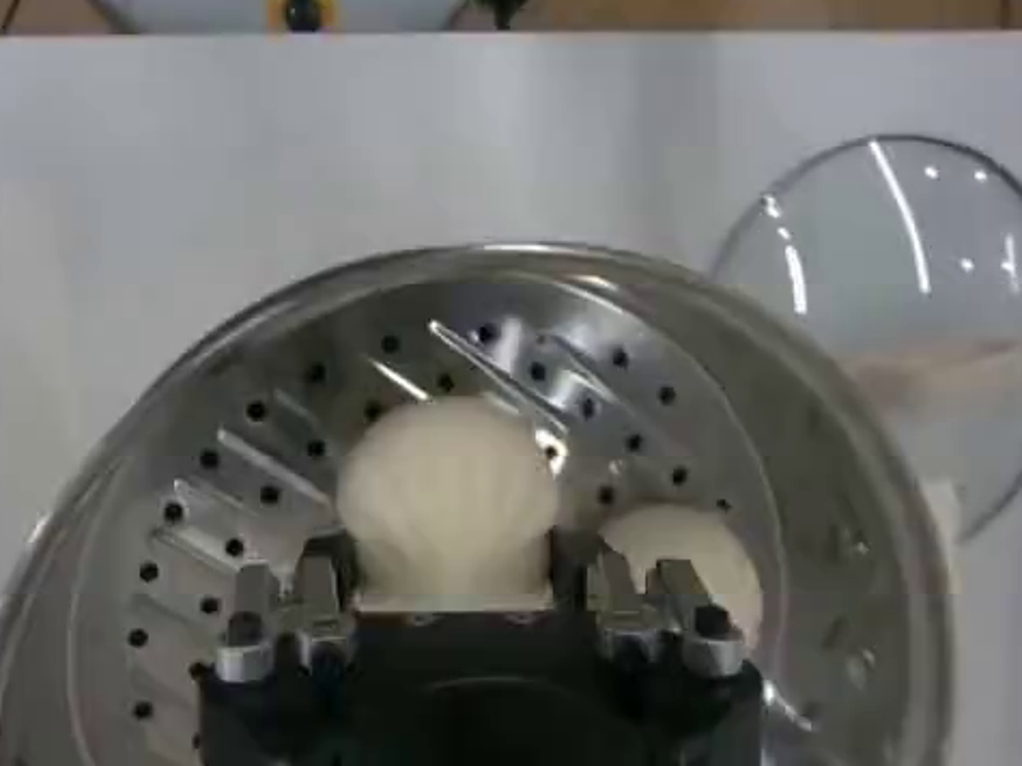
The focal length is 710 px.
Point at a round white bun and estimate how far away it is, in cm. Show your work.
Pixel: (665, 530)
Opposite edges: (614, 519), (762, 595)
Size in pixels = sqrt((762 - 614)**2 + (595 - 519)**2) = 166 px
True size ~ 6.4 cm
Depth = focal length * true size / size in pixels = 710 * 6.4 / 166 = 27.4 cm
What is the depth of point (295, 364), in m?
0.245
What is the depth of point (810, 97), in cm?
44.4
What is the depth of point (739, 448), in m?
0.282
